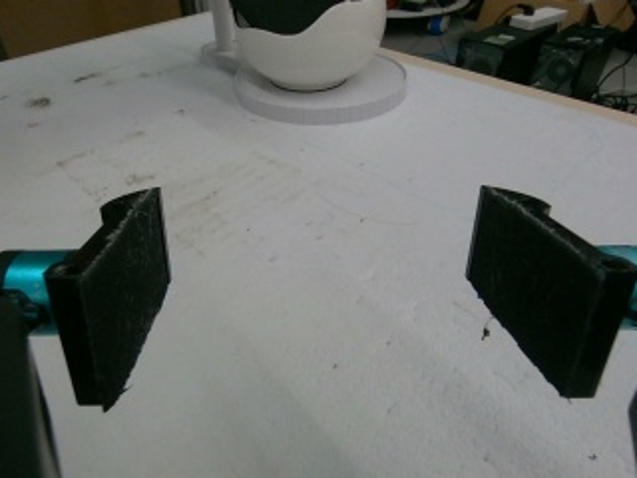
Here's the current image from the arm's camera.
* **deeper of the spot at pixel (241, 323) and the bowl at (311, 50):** bowl at (311, 50)
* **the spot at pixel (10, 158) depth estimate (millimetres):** 335
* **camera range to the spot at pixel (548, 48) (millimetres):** 1509
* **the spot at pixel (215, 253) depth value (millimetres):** 246
